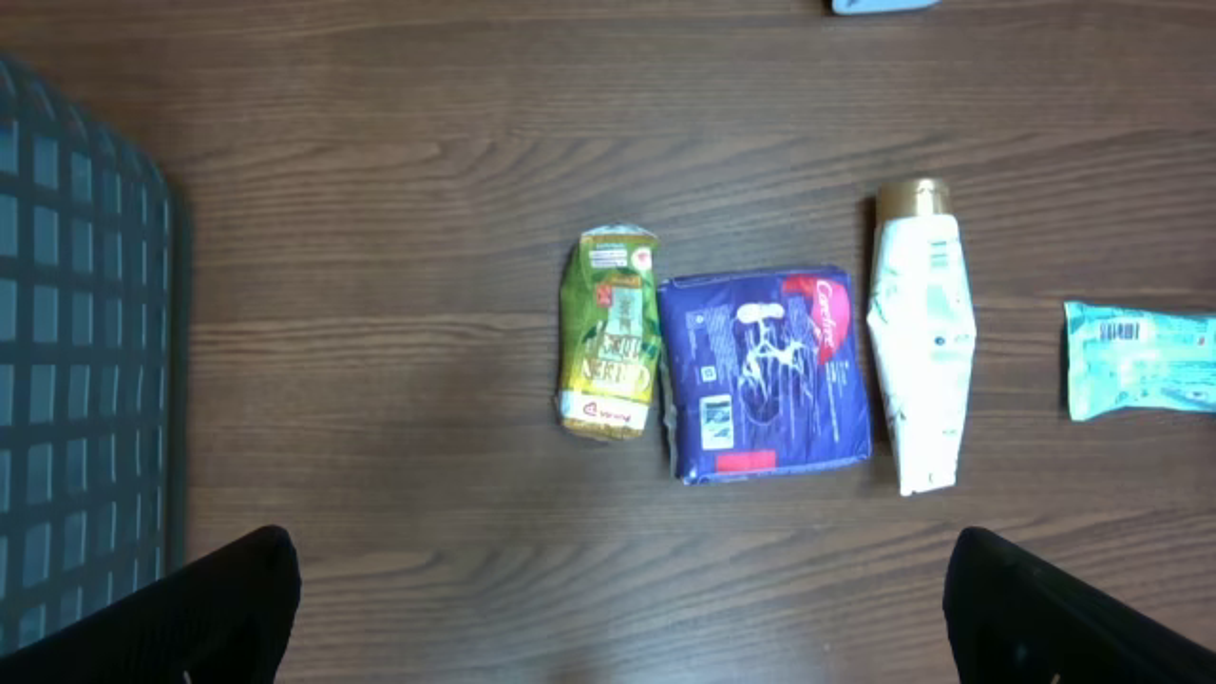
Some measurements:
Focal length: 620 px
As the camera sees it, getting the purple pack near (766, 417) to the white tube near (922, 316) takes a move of 114 mm right, 63 mm up and 37 mm forward.
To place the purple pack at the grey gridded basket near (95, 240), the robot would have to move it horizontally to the left in the image.
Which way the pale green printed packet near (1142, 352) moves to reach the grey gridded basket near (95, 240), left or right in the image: left.
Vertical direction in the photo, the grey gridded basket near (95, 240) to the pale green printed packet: down.
